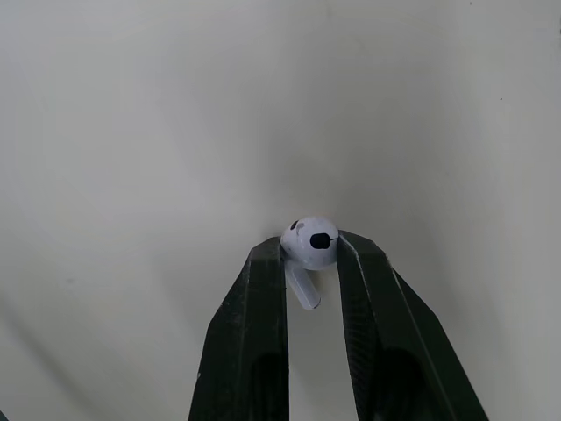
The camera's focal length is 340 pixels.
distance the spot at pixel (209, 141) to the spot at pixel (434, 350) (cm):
7.4
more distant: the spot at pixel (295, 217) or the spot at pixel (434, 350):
spot at pixel (295, 217)
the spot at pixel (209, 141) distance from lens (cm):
9.6
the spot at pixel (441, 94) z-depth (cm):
9.6
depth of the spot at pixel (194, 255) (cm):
10.6
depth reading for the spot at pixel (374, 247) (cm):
8.2
